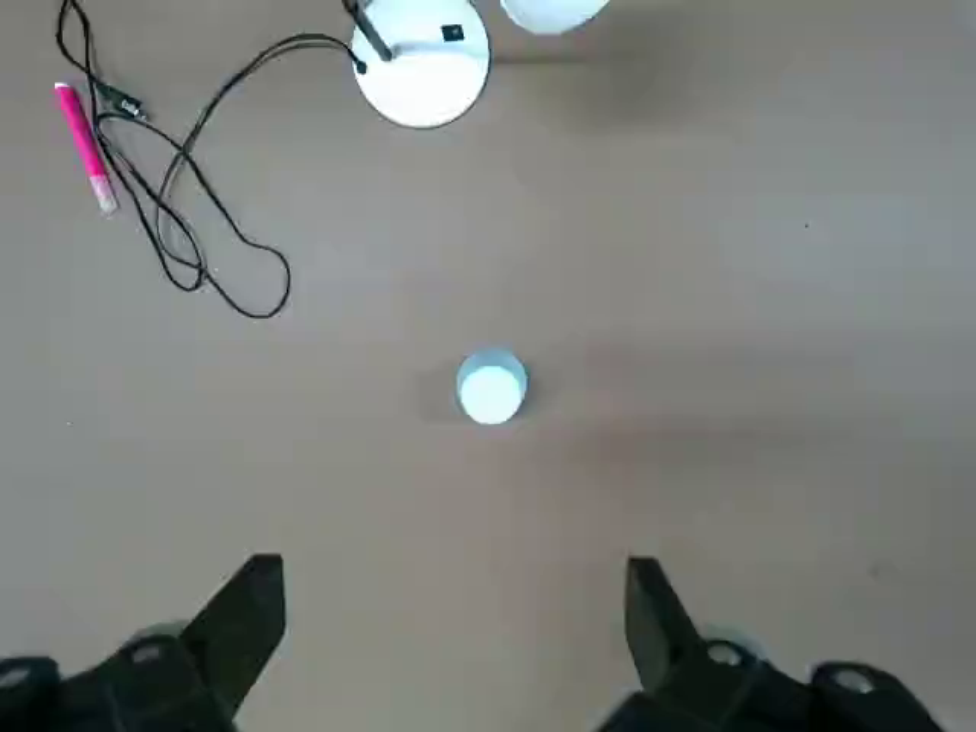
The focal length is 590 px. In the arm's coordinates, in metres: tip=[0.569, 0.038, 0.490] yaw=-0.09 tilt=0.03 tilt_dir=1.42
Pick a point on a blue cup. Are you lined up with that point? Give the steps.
Blue cup: at (490, 386)
Where the gripper would land: (488, 386)
Error right in the picture ≈ 0.001 m
Error up in the picture ≈ 0.000 m
Picture right, in the arm's axes = (cos(yaw), sin(yaw)) = (cos(-0.09), sin(-0.09)) = (0.996, -0.090)
Picture up, in the arm's axes = (-sin(yaw), cos(yaw)) = (0.090, 0.996)
Move = error right × picture right + error up × picture up = 0.001 × (0.996, -0.090) + 0.000 × (0.090, 0.996) = (0.001, 0.000) m
Goal = tip + move = (0.569, 0.038) + (0.001, 0.000) = (0.570, 0.038) m
Distance to move = √(0.001² + 0.000²) = 0.001 m
Lined up (within 0.02 m)? 0.001 < 0.02, so yes
